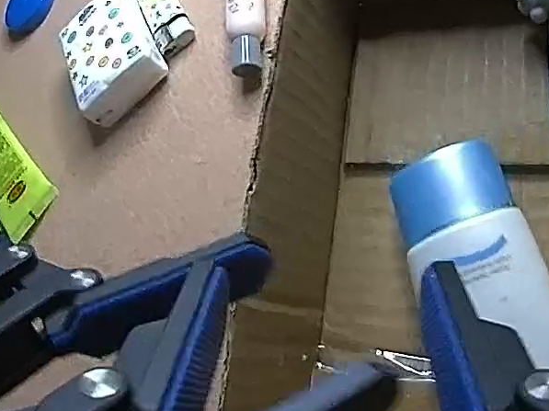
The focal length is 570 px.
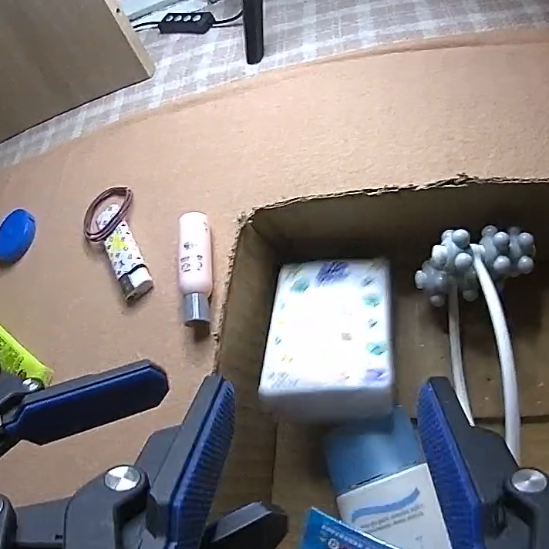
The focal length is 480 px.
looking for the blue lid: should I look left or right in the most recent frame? left
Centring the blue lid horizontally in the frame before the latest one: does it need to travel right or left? left
